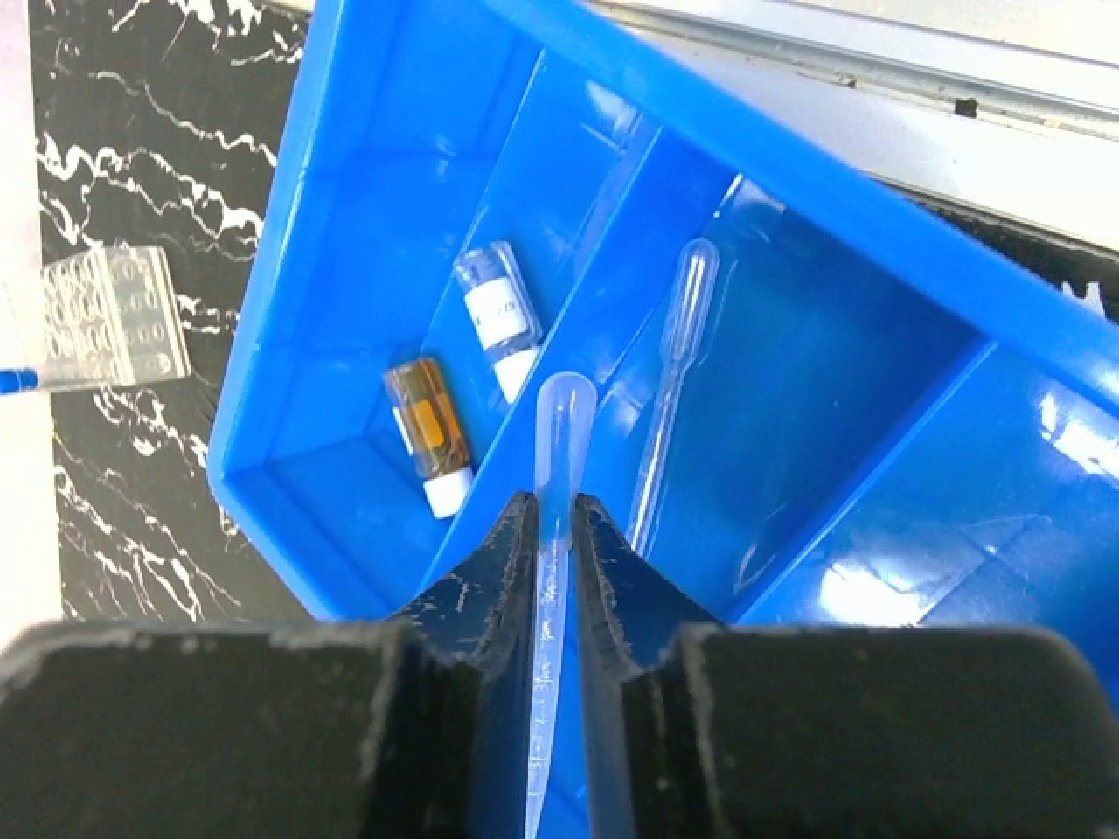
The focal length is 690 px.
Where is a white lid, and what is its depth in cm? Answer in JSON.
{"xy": [444, 490], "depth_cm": 27.3}
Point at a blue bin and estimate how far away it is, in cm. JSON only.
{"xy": [896, 450], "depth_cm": 15.1}
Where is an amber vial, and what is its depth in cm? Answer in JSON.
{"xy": [425, 418], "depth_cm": 27.5}
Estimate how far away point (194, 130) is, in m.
0.35
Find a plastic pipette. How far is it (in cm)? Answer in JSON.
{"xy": [693, 287], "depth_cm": 21.4}
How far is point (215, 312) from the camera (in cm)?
37.5
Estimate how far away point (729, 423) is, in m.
0.22
